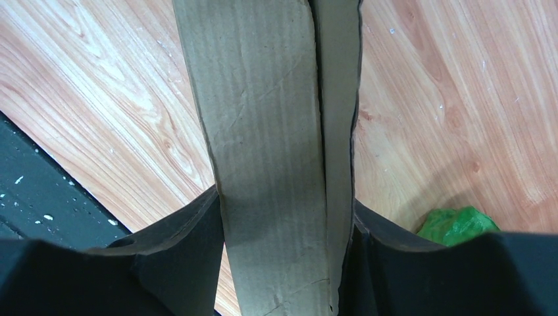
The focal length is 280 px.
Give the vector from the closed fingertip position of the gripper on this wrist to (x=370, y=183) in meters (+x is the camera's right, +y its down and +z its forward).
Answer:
(0.082, 0.004, 0.080)

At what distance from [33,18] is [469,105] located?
307mm

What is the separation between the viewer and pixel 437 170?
9.02 inches

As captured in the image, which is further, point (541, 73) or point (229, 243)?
point (541, 73)

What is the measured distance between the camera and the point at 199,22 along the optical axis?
0.10m

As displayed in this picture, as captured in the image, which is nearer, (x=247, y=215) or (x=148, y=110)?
(x=247, y=215)

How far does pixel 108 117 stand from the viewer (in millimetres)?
200

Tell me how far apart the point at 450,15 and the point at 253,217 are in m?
0.19

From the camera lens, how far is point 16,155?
202mm

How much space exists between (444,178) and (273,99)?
7.53 inches

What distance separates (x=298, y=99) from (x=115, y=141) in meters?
0.16

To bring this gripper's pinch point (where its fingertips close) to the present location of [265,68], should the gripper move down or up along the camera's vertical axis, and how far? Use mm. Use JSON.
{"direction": "up", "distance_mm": 51}

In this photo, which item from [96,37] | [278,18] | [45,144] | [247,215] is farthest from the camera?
[45,144]

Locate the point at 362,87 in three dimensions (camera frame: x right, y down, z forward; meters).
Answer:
(0.063, -0.050, 0.204)

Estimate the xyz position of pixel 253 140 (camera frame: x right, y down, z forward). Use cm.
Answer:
(-0.9, -0.6, 11.5)

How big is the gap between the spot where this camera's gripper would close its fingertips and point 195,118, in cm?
8.8

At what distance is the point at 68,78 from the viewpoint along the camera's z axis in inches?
7.46

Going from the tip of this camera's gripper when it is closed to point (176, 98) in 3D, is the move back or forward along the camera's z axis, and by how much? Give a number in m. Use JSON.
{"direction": "forward", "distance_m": 0.049}

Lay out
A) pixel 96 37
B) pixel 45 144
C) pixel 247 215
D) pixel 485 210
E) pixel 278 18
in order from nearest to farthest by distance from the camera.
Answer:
pixel 278 18
pixel 247 215
pixel 96 37
pixel 45 144
pixel 485 210

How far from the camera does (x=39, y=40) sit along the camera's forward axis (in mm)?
181

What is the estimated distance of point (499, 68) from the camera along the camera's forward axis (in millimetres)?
205

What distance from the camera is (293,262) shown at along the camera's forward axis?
0.434 feet

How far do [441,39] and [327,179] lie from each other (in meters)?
0.15

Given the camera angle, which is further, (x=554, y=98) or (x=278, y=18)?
(x=554, y=98)

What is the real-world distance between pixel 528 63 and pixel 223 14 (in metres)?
0.23

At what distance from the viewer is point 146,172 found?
0.21 meters

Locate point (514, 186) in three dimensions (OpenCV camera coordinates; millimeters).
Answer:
(204, 26, 239)
